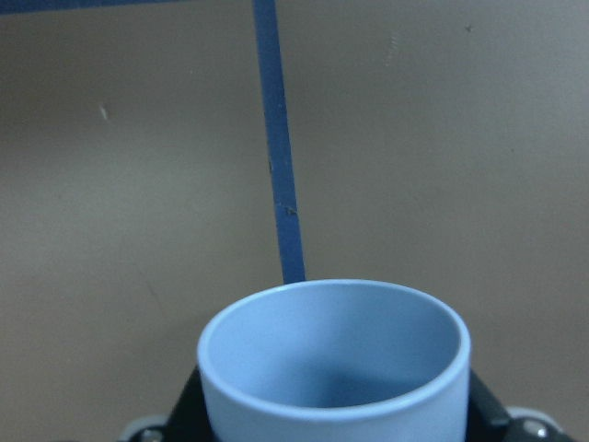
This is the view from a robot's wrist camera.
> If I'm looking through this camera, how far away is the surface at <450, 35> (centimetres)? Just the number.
19.4
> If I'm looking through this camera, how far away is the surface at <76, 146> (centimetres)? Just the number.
18.4
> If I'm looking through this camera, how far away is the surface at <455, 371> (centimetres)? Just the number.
12.2
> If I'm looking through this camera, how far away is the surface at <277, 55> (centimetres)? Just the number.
18.9
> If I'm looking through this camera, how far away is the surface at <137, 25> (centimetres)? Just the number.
18.5
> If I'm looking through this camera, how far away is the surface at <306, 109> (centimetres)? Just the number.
19.0
